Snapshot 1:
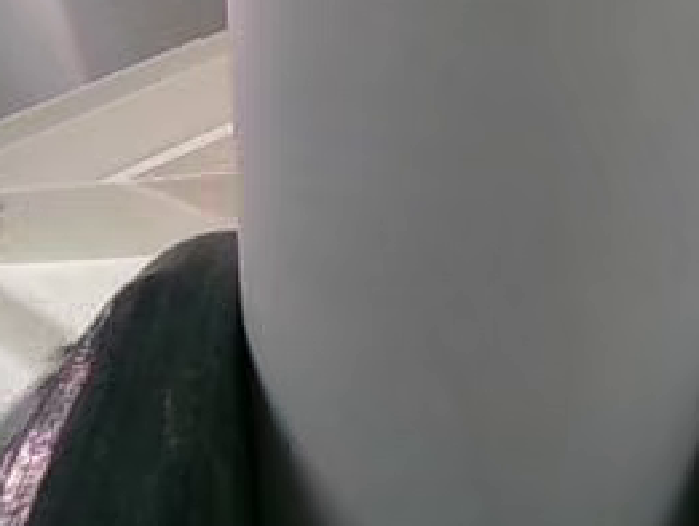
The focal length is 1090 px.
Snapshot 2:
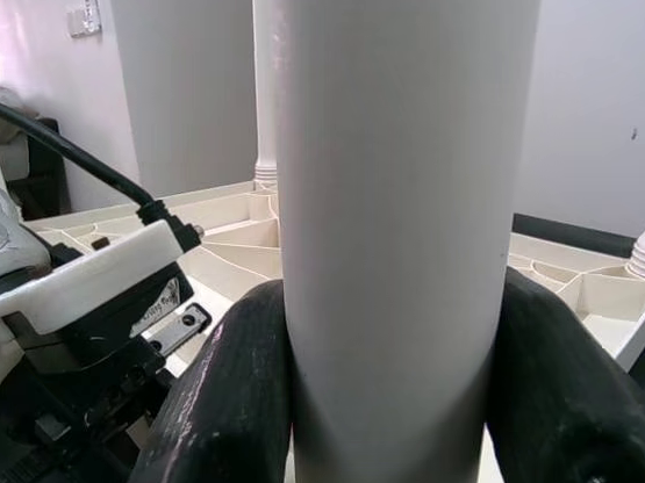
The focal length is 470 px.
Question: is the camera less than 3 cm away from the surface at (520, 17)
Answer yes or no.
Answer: no

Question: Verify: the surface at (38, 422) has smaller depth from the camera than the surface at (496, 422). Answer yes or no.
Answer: no

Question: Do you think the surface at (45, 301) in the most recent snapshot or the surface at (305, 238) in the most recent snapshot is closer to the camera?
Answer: surface at (305, 238) in the most recent snapshot

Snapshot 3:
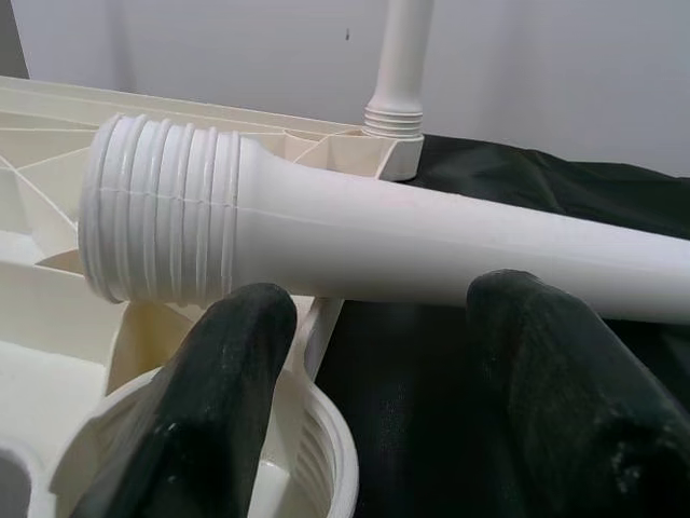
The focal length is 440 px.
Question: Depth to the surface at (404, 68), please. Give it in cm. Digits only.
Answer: 35.6

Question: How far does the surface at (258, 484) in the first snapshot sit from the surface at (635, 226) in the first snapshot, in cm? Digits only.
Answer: 3.1

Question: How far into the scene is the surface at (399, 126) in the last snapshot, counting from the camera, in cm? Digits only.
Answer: 36.3

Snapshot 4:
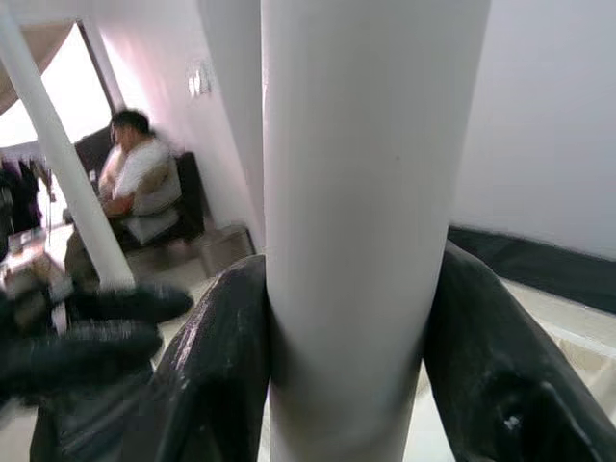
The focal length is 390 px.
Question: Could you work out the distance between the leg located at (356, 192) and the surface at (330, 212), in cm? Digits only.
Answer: 0.5

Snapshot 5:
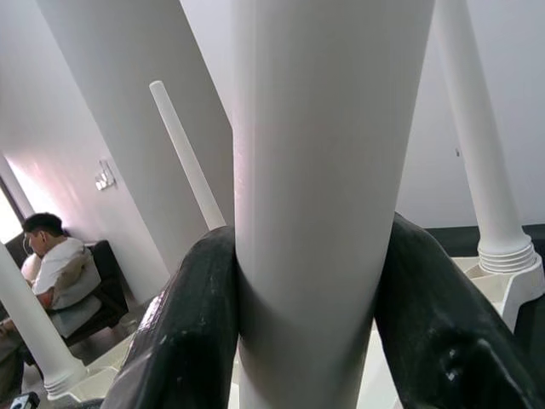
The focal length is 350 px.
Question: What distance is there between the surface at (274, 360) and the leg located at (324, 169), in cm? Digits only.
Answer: 4.3

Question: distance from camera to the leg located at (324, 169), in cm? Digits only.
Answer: 5.9

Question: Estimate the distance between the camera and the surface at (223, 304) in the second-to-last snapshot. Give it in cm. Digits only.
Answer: 6.8

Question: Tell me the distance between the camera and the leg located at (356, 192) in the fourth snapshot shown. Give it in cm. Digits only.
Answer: 6.0

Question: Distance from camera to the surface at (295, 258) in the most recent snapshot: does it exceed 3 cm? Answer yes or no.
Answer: yes

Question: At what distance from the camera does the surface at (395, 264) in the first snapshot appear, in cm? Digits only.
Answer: 6.3

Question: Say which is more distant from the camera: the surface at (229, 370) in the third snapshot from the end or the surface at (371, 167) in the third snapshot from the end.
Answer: surface at (371, 167) in the third snapshot from the end

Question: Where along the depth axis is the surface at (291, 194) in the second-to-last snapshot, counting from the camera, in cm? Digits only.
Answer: 6.4

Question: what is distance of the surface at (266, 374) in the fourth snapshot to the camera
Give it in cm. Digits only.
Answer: 7.2

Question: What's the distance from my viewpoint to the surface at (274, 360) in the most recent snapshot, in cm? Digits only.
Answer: 7.4

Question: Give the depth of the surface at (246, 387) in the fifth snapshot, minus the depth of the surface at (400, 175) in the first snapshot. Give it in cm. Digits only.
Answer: 2.1

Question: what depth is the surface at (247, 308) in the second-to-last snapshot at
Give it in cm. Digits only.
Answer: 6.8

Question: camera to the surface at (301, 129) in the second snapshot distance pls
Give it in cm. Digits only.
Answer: 6.2

